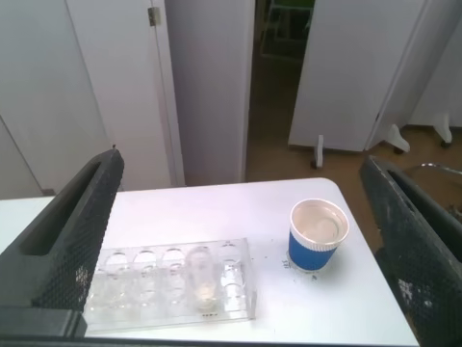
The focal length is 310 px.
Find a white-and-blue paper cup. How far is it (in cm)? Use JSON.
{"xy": [319, 221], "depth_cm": 42.0}
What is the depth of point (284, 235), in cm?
50.2
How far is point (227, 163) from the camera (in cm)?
134.4
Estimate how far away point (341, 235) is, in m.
0.399
